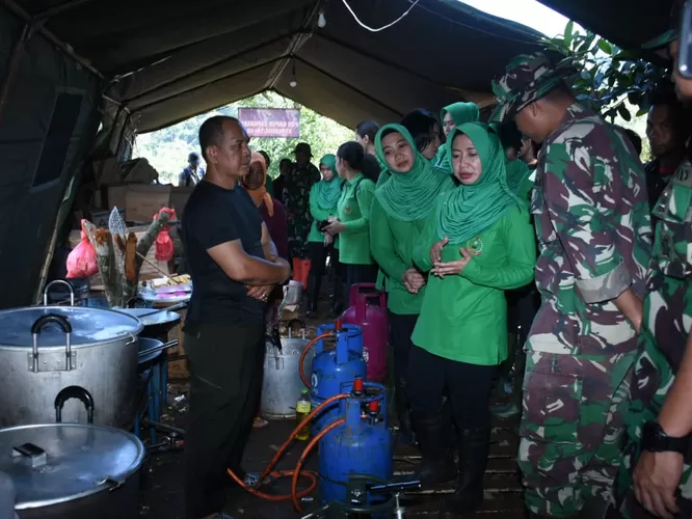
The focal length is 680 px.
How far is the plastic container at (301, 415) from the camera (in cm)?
474.2
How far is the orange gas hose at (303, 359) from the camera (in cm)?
462.1
